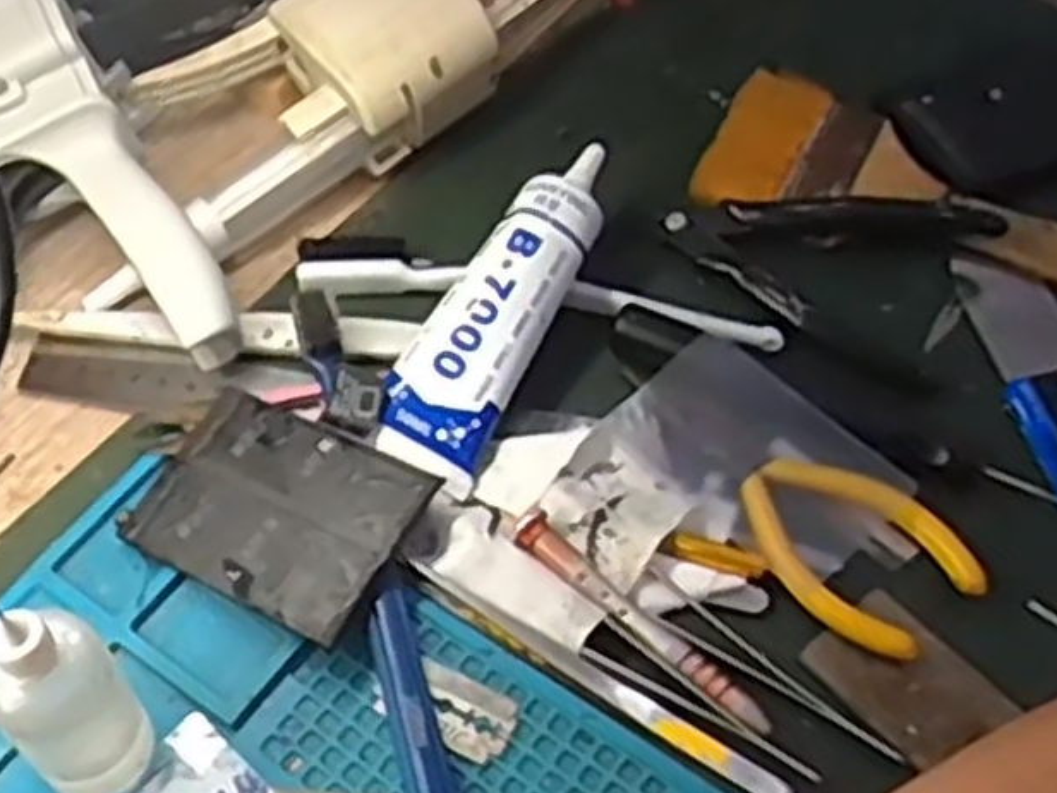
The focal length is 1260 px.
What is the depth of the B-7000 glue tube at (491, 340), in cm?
42.6
